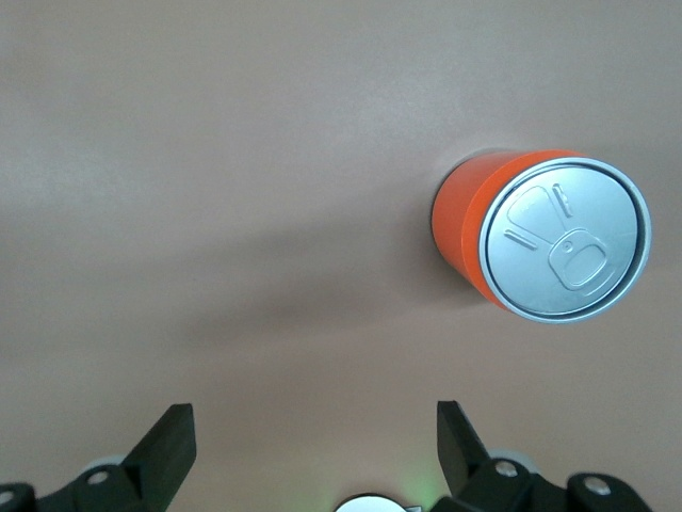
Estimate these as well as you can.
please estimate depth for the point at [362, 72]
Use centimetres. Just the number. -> 55.6
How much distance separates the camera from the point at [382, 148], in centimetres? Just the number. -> 57.9
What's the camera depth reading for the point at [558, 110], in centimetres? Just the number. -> 56.1
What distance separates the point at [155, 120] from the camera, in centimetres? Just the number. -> 57.7
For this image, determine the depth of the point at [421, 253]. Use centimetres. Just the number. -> 61.2
